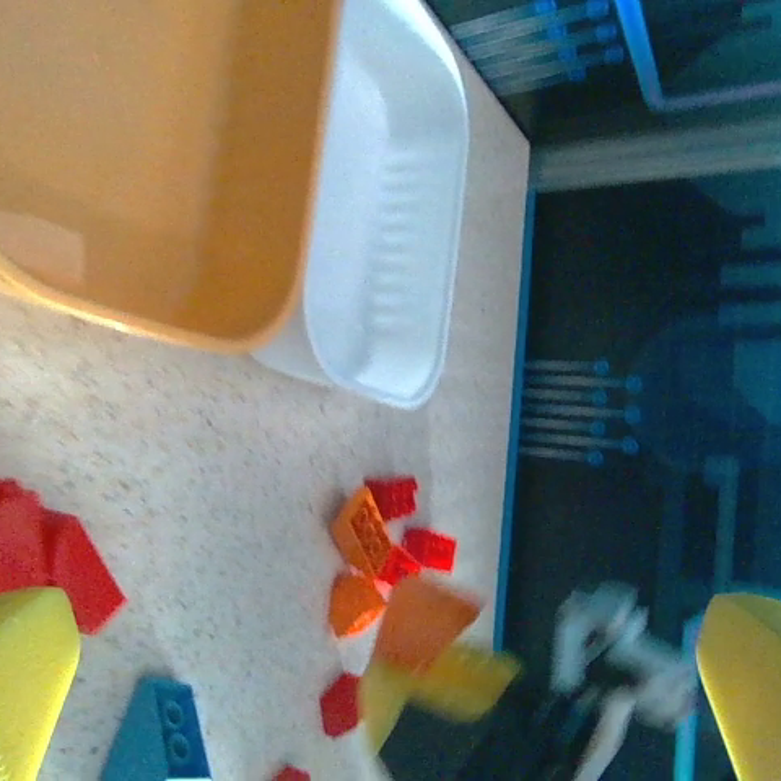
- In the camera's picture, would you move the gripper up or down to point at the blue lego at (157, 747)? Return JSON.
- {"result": "down"}
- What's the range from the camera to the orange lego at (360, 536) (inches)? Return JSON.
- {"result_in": 17.5}
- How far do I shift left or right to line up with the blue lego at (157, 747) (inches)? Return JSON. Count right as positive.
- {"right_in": -4.1}
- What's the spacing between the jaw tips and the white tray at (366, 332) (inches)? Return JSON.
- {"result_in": 14.6}
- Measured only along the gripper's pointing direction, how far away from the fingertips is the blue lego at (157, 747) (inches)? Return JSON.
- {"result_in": 4.4}
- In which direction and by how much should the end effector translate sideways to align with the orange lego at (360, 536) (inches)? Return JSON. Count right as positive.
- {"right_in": -0.7}
